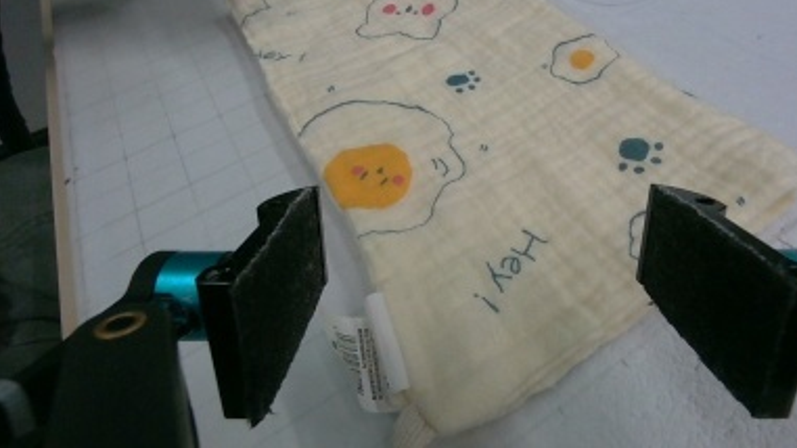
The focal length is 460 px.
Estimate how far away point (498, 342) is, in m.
0.139
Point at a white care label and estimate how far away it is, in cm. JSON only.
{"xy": [369, 352], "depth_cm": 13.9}
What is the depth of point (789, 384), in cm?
6.7
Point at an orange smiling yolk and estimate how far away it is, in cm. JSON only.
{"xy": [369, 170], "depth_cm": 17.9}
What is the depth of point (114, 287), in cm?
16.9
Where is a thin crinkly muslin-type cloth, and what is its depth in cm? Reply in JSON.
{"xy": [492, 135], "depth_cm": 19.0}
